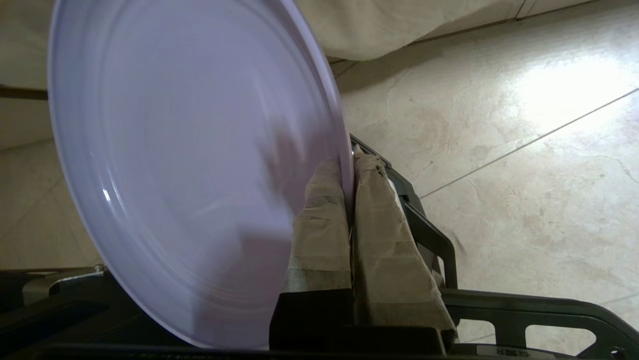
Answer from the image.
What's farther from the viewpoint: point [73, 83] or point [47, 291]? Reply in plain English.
Depth comparison of point [73, 83] and point [47, 291]: the farther is point [47, 291].
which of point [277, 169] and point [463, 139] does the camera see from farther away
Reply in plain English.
From the camera's viewpoint, the farther of point [277, 169] and point [463, 139] is point [463, 139].
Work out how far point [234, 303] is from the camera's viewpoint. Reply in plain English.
The estimated depth of point [234, 303] from the camera is 0.187 meters.
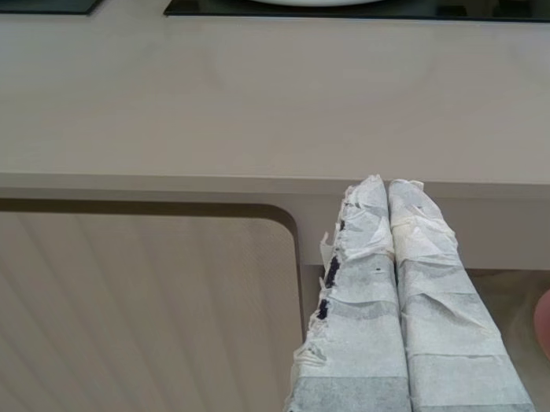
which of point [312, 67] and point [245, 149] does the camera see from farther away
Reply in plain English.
From the camera's viewpoint, the farther of point [312, 67] and point [245, 149] is point [312, 67].
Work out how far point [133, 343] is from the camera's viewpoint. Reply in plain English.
The estimated depth of point [133, 343] from the camera is 0.520 meters.
